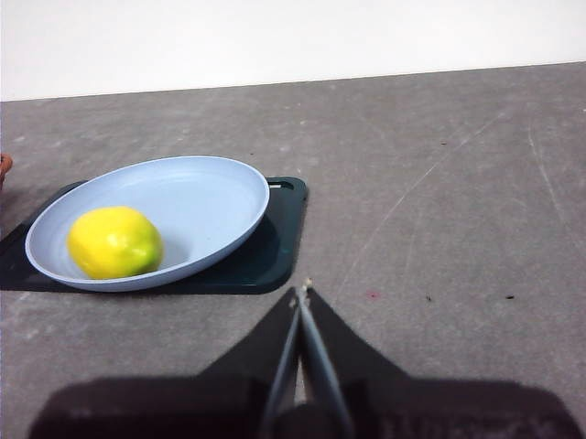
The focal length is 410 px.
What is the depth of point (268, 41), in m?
0.69
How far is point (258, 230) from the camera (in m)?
0.35
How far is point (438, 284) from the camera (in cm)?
29.0
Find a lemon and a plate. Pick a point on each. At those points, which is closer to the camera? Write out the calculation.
Lemon: pixel (113, 241), depth ≈ 27.4 cm
Plate: pixel (210, 202), depth ≈ 38.9 cm
Compare the depths: 27.4 < 38.9
Answer: lemon
